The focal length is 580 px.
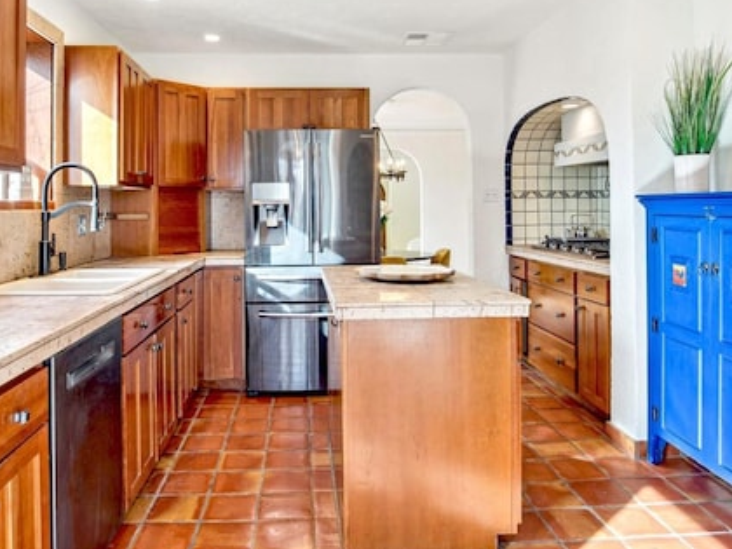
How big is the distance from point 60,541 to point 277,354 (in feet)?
7.68

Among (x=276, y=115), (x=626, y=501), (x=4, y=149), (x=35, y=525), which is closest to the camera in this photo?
(x=35, y=525)

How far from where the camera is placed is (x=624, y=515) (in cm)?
250

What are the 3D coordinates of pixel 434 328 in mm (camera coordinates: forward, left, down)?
(2084, -239, 187)

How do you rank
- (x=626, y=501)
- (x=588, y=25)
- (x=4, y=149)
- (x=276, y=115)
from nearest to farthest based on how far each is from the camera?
(x=4, y=149) → (x=626, y=501) → (x=588, y=25) → (x=276, y=115)

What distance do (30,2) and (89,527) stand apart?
99.1 inches

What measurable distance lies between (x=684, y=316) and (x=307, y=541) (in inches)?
74.6

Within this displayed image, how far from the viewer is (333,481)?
275 cm

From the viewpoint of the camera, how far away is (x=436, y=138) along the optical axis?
911cm

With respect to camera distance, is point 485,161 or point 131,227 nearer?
point 131,227

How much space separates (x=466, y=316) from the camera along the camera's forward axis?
6.77 ft

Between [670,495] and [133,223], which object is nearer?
[670,495]

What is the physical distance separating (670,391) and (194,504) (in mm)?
2220

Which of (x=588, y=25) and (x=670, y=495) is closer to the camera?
(x=670, y=495)

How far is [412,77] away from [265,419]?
2.98 meters

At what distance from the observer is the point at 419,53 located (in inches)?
185

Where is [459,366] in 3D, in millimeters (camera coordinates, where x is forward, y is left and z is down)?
(2106, -327, 324)

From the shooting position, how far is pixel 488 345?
2.11 meters

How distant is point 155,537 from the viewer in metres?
2.24

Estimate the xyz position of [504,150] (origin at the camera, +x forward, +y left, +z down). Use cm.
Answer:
(485, -115, -104)

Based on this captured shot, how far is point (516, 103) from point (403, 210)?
523 centimetres

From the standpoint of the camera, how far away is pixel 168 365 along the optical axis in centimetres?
293

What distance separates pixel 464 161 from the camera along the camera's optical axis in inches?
365
